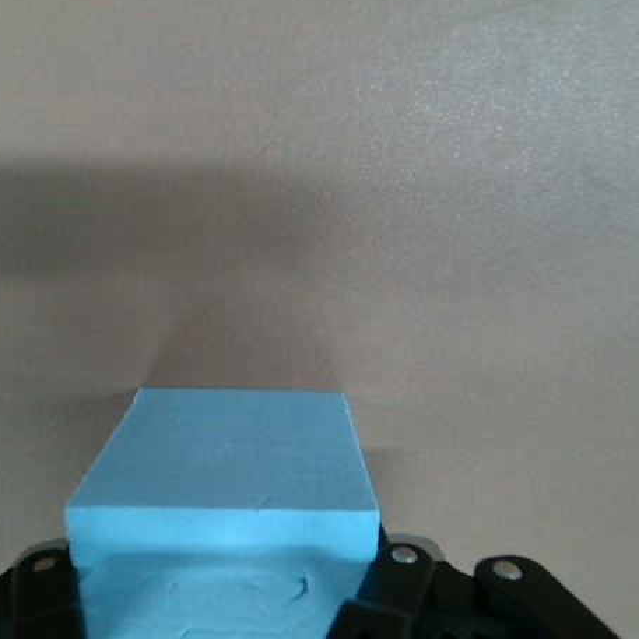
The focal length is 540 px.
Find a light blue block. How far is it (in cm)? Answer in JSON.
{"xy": [221, 519], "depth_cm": 10.6}
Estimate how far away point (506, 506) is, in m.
0.169
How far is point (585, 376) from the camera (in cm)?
15.7
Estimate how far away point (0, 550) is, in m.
0.177
